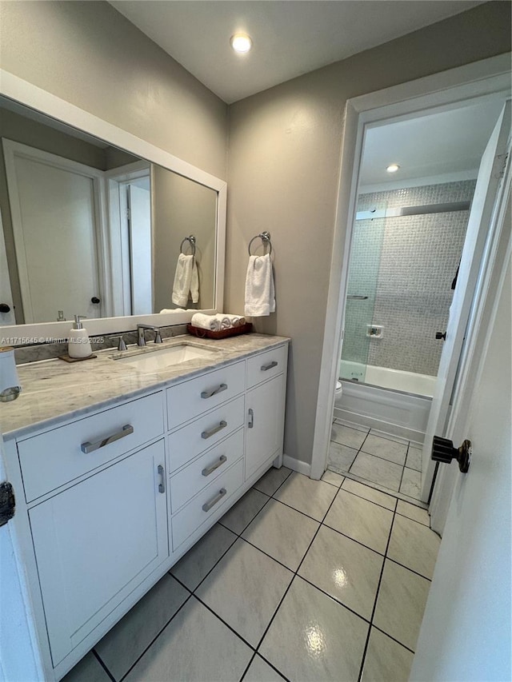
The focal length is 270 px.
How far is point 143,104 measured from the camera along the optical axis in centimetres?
136

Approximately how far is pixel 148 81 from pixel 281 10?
682 mm

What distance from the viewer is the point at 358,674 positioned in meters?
0.92

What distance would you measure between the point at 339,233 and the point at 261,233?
1.68ft

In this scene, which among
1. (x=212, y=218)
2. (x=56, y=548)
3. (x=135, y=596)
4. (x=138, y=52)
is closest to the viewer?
(x=56, y=548)

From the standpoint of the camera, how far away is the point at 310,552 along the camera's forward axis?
52.2 inches

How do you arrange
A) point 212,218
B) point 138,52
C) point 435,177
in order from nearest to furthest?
point 138,52, point 212,218, point 435,177

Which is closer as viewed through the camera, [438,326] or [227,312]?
[227,312]

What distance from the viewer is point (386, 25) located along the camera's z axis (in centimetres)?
122

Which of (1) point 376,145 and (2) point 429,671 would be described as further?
(1) point 376,145

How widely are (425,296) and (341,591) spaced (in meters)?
2.55

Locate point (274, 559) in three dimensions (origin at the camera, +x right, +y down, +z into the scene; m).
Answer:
(0.09, 1.02, 1.28)

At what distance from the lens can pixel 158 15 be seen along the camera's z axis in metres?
1.22

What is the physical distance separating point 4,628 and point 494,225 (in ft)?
6.16

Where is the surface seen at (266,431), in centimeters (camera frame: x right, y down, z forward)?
(7, 56, 169)

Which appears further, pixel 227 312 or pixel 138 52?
pixel 227 312

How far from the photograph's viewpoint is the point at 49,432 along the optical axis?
702 mm

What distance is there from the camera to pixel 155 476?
100cm

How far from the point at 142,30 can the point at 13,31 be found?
59cm

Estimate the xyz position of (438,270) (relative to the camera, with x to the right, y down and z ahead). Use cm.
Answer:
(177, -68, 265)

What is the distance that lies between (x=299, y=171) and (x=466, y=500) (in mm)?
1683

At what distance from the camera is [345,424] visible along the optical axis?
254 cm

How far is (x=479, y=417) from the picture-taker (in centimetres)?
57
